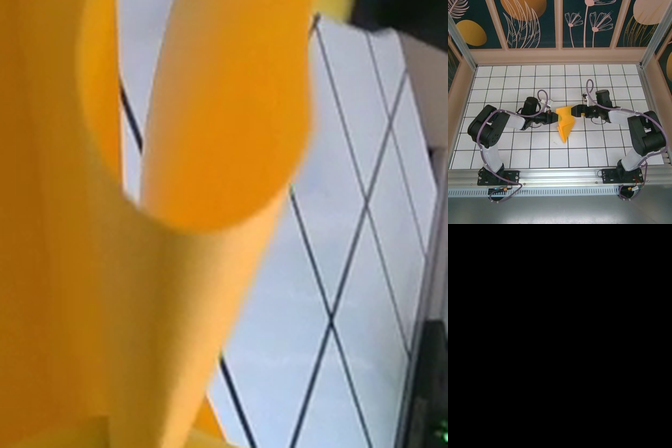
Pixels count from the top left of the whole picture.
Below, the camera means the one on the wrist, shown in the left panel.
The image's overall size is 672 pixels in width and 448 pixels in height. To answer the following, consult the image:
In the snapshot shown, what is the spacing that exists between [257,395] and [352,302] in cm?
12.8

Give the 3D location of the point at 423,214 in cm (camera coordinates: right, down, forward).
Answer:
(13.0, -0.8, 58.6)

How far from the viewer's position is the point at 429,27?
0.682 feet

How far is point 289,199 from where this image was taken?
1.126 feet

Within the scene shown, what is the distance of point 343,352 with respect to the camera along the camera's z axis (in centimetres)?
38.2

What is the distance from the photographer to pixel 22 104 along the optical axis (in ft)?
0.409

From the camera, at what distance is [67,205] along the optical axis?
0.118 metres

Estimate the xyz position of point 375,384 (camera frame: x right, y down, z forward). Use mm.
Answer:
(70, 75, 423)

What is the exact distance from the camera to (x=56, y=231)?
0.405ft

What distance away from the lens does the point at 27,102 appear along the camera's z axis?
12.4 centimetres

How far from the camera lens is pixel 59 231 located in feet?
0.406

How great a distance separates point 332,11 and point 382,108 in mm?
332

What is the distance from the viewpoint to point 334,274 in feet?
1.269

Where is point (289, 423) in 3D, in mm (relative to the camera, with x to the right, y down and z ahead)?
(22, 70, 313)
